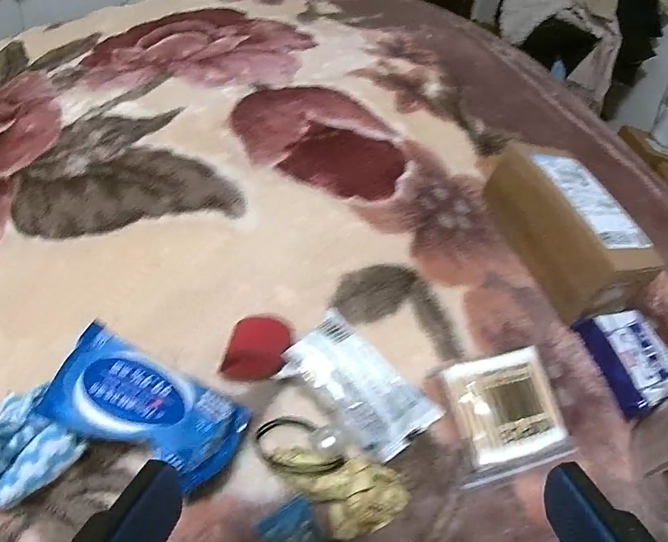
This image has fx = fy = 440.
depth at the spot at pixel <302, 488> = 0.228 m.
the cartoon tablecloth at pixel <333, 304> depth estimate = Not in view.
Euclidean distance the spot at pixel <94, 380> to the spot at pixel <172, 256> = 0.144 m.
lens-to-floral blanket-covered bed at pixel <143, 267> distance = 0.334 m.
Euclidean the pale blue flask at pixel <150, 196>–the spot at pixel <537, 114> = Not in frame.
